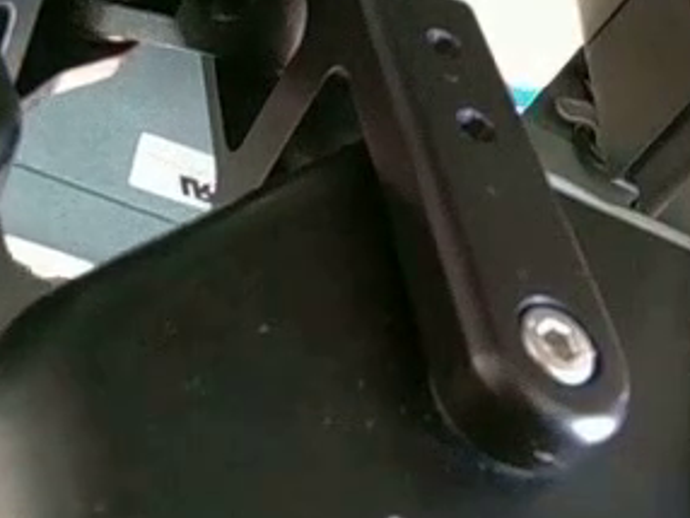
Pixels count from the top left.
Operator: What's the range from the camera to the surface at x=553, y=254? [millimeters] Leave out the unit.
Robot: 67
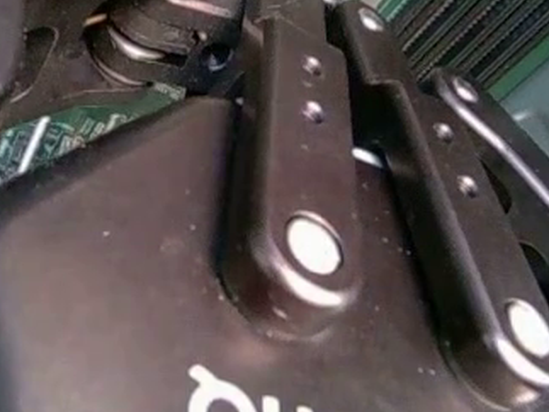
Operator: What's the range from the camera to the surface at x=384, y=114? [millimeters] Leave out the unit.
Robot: 95
